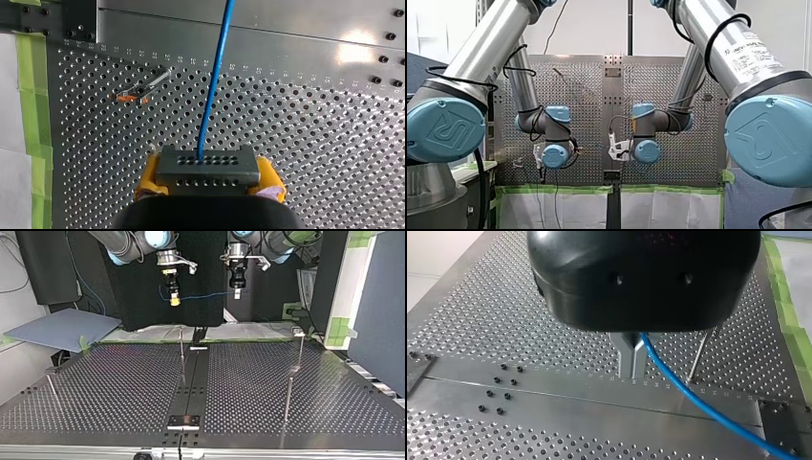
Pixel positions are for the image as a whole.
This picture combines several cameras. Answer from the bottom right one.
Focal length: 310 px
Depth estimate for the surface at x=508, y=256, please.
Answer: 33.2 inches
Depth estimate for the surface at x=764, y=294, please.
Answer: 29.7 inches
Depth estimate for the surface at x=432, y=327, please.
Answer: 25.1 inches
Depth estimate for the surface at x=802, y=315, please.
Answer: 27.8 inches
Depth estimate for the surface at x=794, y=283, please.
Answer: 31.5 inches
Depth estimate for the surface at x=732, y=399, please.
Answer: 21.0 inches
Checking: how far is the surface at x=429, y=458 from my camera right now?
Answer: 17.4 inches
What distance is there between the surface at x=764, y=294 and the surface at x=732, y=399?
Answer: 13.7 inches
